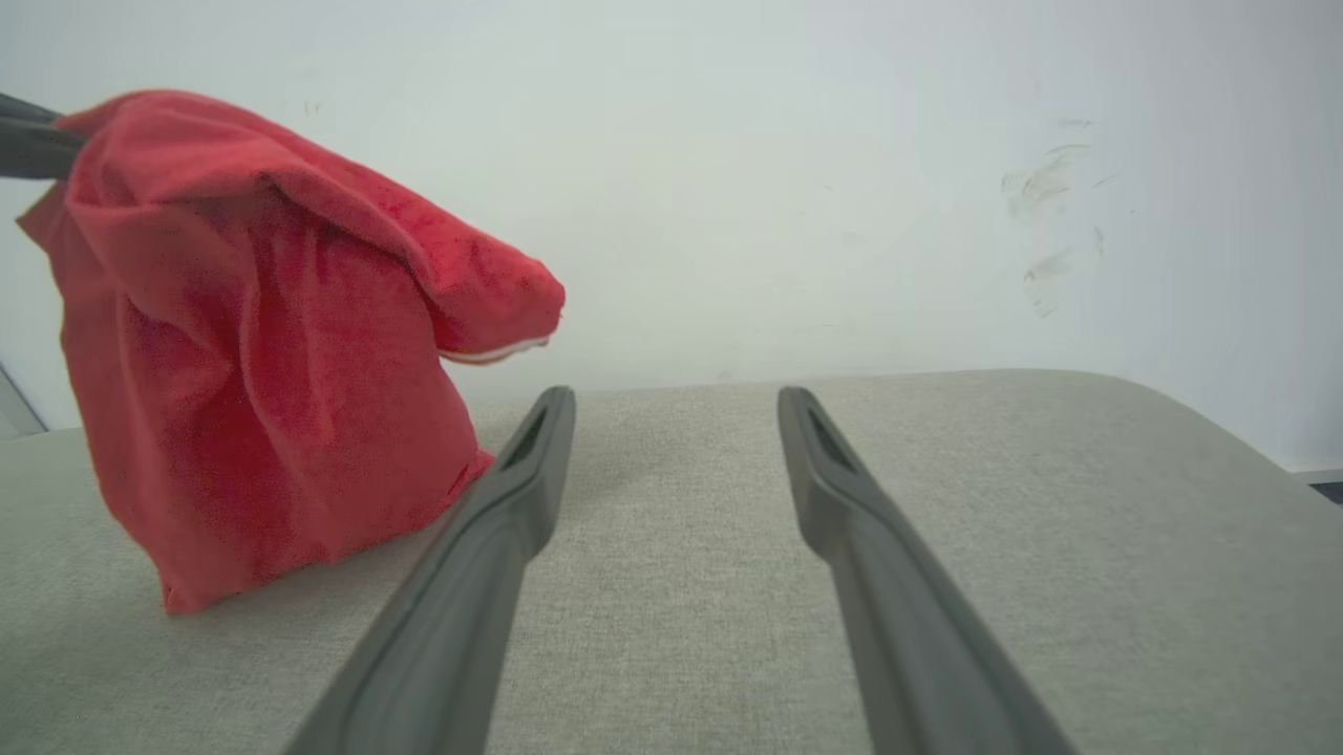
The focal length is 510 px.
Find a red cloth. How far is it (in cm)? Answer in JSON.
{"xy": [273, 284], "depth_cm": 18.6}
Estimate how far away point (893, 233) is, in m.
0.540
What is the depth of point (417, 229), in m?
0.191
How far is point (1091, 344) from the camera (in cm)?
58.4
